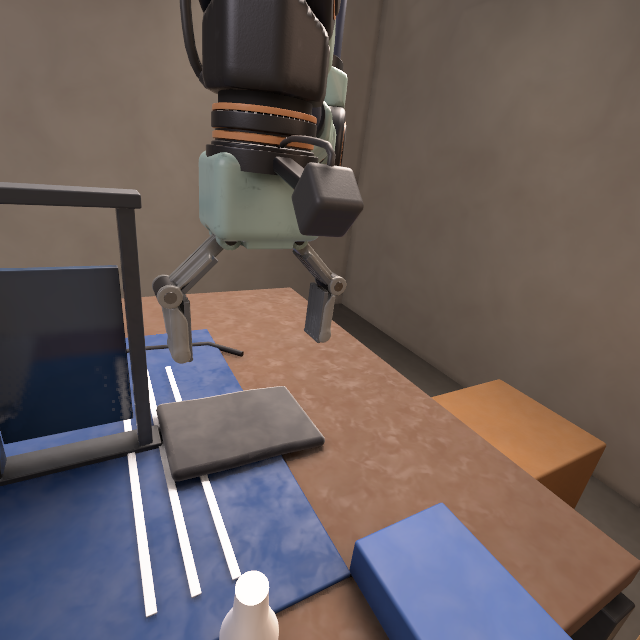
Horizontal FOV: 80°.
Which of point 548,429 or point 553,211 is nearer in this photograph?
point 548,429

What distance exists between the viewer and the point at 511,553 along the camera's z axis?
57.0 centimetres

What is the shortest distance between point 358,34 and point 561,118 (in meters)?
1.710

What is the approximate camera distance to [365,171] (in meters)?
3.134

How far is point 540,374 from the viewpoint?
2.008m

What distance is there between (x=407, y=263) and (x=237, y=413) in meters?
2.287

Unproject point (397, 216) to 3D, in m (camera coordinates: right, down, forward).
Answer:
(0.579, -0.773, 2.852)

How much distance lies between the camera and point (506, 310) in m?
2.144

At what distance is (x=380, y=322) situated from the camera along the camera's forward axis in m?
3.161

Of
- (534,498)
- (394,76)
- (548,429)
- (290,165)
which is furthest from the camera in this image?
(394,76)

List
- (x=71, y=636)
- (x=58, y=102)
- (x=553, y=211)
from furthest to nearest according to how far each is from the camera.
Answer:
(x=58, y=102), (x=553, y=211), (x=71, y=636)

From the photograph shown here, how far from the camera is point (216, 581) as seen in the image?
481 mm

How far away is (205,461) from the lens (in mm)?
626

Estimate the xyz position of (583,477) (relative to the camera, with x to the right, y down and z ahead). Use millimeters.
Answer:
(929, 556, 1347)

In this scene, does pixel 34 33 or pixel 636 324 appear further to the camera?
pixel 34 33

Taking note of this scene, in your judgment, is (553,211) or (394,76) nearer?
(553,211)

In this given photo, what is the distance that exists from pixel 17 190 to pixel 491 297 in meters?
2.228

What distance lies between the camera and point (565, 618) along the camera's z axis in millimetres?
493

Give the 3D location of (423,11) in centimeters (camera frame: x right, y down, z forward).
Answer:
(66.3, -197.6, 244.5)

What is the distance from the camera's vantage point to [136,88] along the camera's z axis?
2.277 meters

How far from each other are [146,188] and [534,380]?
261.6 centimetres

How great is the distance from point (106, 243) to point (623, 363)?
295.1cm

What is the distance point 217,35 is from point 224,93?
0.026 metres
